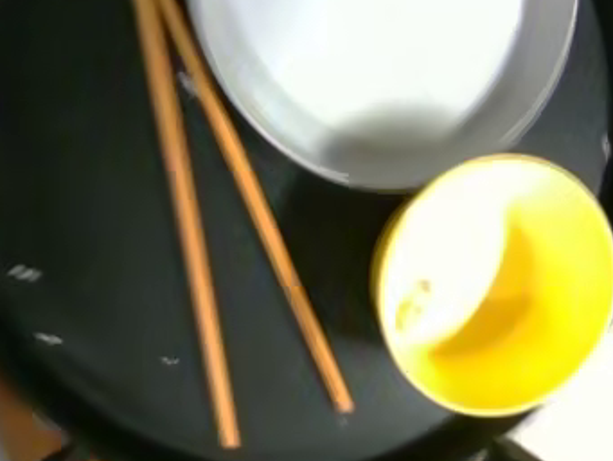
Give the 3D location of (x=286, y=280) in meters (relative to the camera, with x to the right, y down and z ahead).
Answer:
(-0.010, 0.025, 0.294)

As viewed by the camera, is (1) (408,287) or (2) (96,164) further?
(1) (408,287)

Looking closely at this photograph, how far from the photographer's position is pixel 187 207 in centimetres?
28.0

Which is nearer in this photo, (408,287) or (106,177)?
(106,177)

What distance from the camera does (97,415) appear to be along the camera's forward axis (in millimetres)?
279

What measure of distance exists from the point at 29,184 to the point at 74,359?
85 mm

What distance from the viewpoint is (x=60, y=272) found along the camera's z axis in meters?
0.27

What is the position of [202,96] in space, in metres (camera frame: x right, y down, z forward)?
(-0.049, -0.063, 0.278)

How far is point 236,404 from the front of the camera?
296 mm

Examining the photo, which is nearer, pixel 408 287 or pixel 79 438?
pixel 79 438

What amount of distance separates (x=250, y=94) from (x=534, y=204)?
15.0 cm

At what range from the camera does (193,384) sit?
290 millimetres

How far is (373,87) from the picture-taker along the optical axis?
0.29 meters

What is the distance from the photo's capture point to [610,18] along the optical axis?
0.32 m

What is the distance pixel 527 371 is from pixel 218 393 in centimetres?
15.7

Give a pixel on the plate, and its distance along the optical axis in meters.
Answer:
(382, 49), 0.295 meters

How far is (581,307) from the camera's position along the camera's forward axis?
292mm

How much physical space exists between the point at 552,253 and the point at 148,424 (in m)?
0.22
